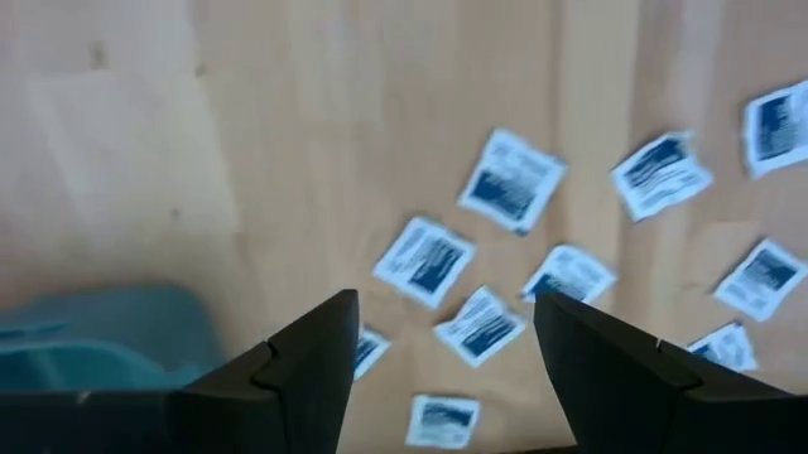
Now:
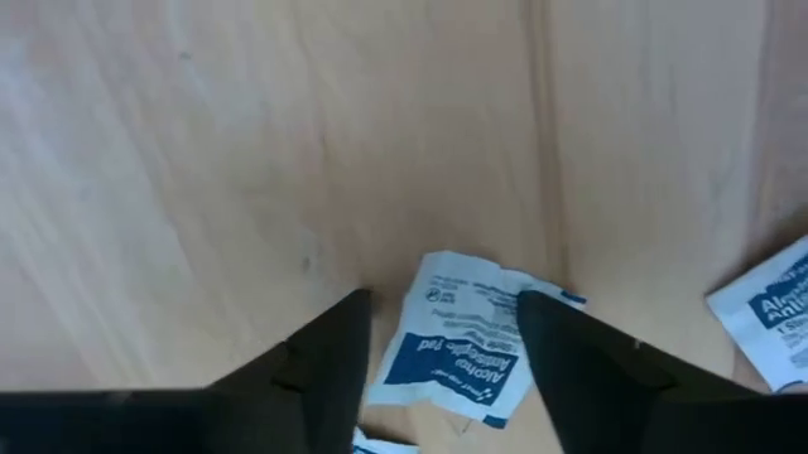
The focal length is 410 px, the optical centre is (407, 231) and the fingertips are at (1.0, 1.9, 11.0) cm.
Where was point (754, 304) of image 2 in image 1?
[627, 177]
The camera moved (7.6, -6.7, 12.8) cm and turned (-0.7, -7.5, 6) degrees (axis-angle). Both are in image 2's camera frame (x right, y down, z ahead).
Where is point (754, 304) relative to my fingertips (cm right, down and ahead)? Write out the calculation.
In image 1: (627, 177)
Lens distortion: small
With the camera's turn undone = (627, 177) rotated by (0.7, 7.5, -6) degrees = (694, 139)
Parallax in y = 139 - 304 = -165 px
Pixels from centre = 139 - 231 = -92 px
Depth = (focal length * move down - pixels from centre * move ahead) / parallax = (410 * (-6.7) - (-92) * 12.8) / (-165) = (-2747 - (-1177.6)) / (-165) = -1569.4 / (-165) = 9.5 cm
Right of the camera = (x - centre x) * depth / focal length = (754 - 407) * 9.5 / 410 = 8.0 cm
Down from the camera = (y - centre y) * depth / focal length = (304 - 231) * 9.5 / 410 = 1.7 cm
From the fingertips = (right, down, depth) - fingertips = (8.0, 1.7, 9.5) - (1.0, 1.9, 11.0) = (7.0, -0.2, -1.5) cm
Would closing now pinch that exact spot? no
